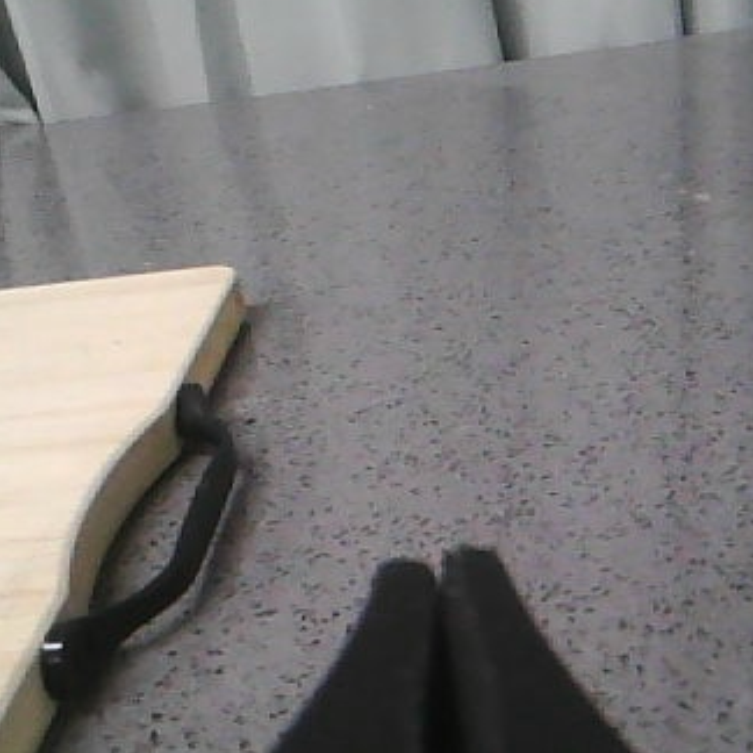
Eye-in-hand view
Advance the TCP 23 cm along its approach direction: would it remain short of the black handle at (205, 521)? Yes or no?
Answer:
no
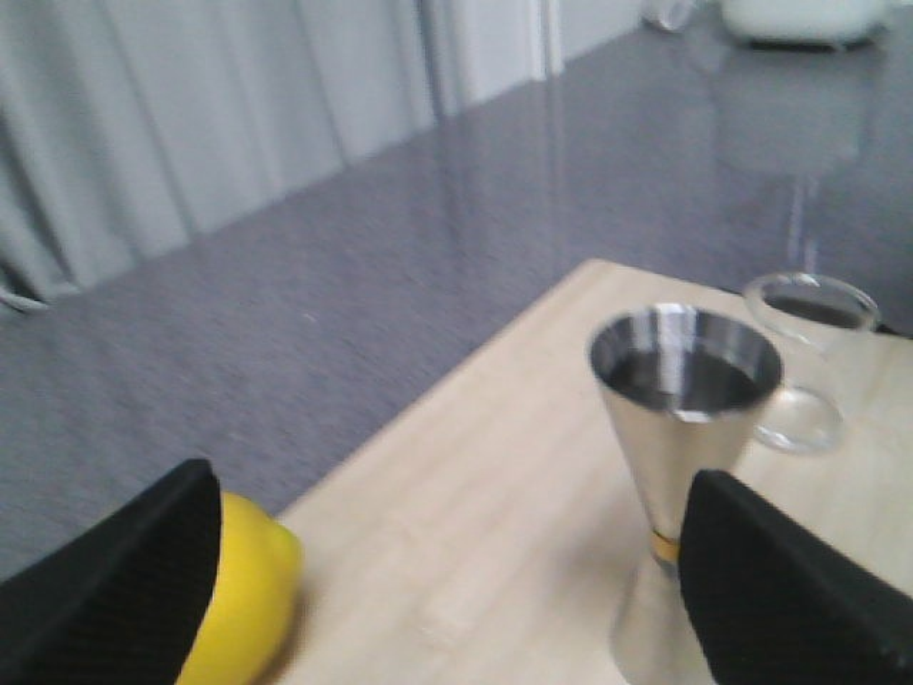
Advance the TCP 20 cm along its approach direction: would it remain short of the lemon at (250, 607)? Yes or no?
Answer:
no
